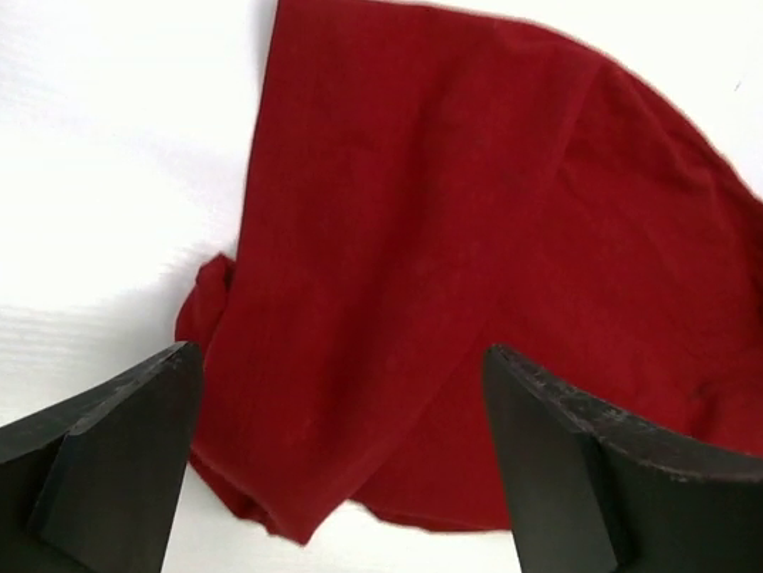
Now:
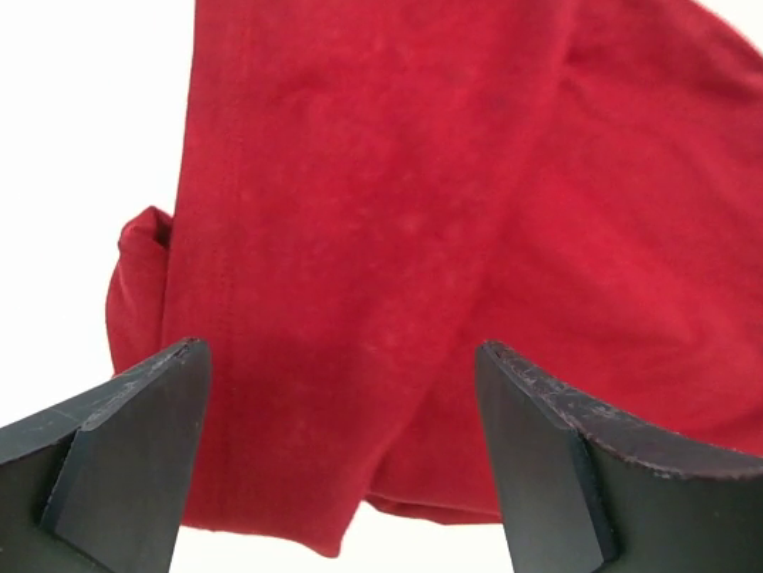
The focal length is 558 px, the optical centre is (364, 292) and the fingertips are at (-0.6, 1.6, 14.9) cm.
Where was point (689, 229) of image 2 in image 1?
[639, 294]
